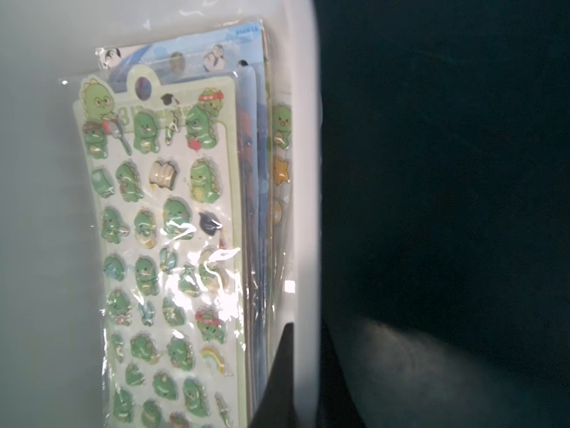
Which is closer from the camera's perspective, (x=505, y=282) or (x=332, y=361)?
(x=332, y=361)

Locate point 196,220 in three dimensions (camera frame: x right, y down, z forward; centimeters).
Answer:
(-4.1, 0.2, 11.4)

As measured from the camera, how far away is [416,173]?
4.26 inches

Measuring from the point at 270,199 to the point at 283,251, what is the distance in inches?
0.96

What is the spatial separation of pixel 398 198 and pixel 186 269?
10.8 cm

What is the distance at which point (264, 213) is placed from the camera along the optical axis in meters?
0.11

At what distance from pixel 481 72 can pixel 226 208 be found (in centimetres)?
11.9

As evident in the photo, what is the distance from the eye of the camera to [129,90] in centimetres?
11.4

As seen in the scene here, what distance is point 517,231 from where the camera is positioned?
94 millimetres

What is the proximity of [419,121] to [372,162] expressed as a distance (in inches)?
1.01

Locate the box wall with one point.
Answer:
[308, 223]

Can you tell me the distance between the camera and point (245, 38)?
9.6 cm

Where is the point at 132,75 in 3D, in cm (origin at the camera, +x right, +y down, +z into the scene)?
(-7.1, -6.1, 11.3)

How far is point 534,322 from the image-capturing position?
94 millimetres

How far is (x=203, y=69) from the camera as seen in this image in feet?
0.34

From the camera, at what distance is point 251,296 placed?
0.11m

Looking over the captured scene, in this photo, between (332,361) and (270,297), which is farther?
(270,297)
